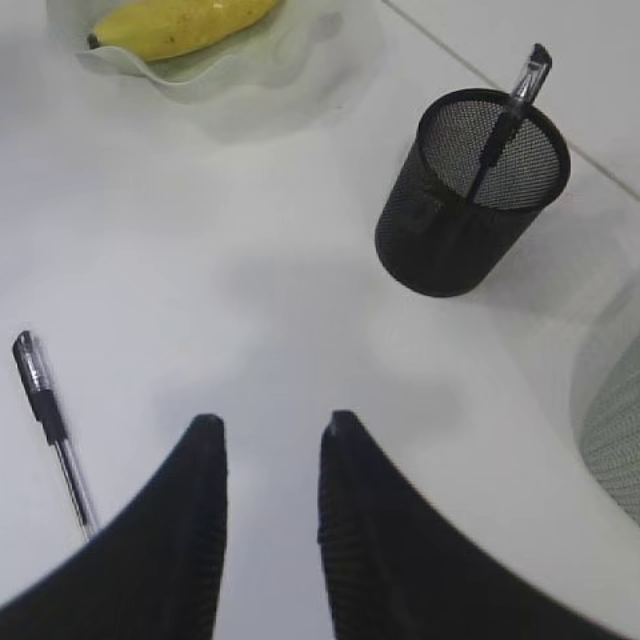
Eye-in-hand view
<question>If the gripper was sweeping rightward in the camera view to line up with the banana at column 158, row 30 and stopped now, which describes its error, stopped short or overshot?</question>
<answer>Overshot</answer>
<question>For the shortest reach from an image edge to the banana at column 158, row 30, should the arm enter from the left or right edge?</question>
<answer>Left</answer>
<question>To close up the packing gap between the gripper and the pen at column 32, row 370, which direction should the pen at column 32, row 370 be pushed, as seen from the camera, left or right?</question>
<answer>Right</answer>
